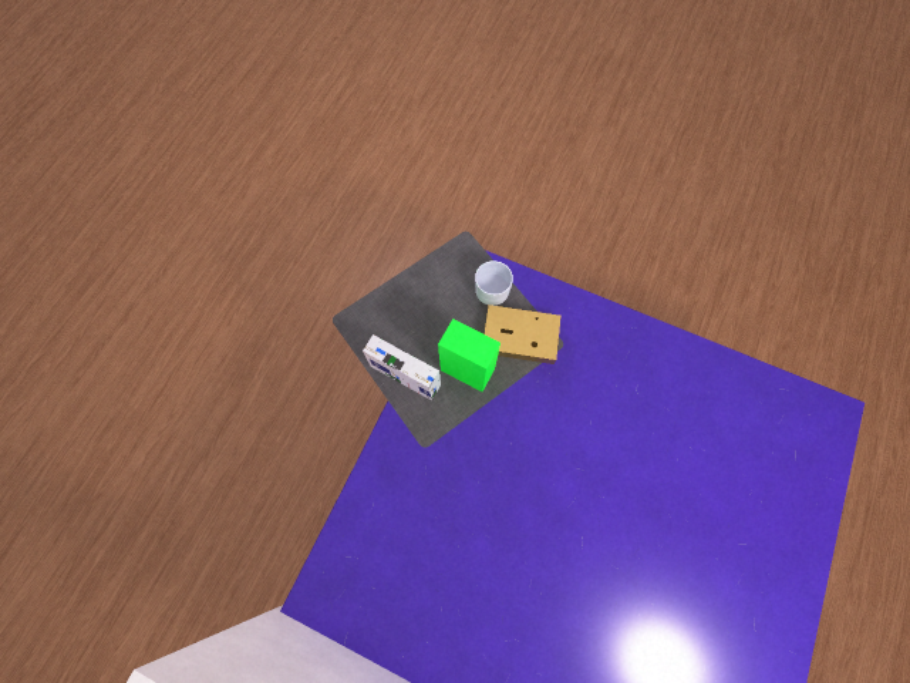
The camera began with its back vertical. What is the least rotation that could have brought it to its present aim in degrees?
71°
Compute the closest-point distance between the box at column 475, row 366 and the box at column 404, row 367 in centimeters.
2.5 centimeters
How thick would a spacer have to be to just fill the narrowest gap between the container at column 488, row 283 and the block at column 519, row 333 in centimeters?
1.0 centimeters
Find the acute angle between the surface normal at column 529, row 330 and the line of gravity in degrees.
0°
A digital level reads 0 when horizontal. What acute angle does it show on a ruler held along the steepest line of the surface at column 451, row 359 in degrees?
89°
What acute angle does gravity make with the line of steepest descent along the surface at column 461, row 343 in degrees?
90°
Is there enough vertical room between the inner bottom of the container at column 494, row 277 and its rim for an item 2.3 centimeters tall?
yes
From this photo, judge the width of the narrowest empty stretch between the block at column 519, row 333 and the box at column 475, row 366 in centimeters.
1.6 centimeters
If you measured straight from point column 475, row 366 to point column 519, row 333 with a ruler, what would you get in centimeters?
17.4 centimeters
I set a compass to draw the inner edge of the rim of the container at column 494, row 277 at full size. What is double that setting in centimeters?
6.9 centimeters
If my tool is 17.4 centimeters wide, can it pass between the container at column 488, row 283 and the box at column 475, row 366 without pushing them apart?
no
